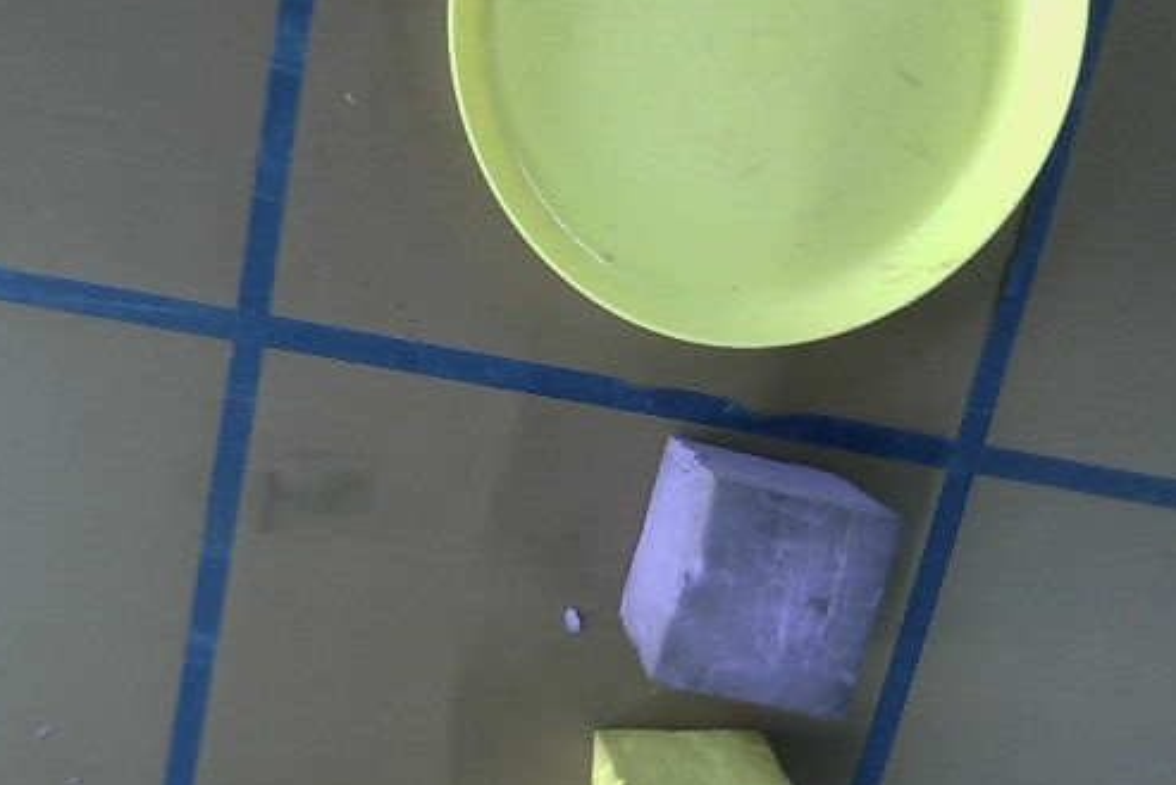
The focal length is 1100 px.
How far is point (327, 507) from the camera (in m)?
0.357
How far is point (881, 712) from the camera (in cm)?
38.7
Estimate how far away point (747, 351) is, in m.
0.353
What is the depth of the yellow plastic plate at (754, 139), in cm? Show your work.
True size ≈ 17.3 cm
Opposite edges: (471, 141), (1050, 141)
Size in the image = 1050 − 471 = 579 px
Depth = focal length × true size / size in the image = 1100 × 17.3 / 579 = 32.9 cm
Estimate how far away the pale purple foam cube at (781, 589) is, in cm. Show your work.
True size ≈ 7.6 cm
Opposite edges: (638, 549), (877, 616)
Size in the image = √((877 − 638)² + (616 − 549)²) = 248 px
Depth = focal length × true size / size in the image = 1100 × 7.6 / 248 = 33.7 cm
